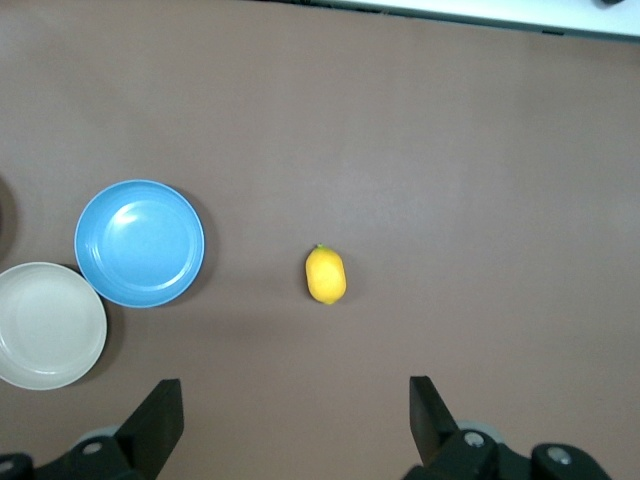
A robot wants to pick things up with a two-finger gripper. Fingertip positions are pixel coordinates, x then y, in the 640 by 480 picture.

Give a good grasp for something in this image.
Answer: [[300, 279], [349, 269]]

